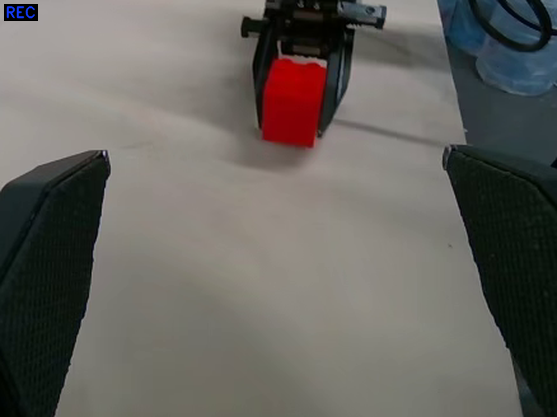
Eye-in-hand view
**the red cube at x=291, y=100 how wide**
31 millimetres.

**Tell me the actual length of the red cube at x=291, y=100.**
48 millimetres.

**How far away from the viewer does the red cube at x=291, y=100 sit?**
273 millimetres.

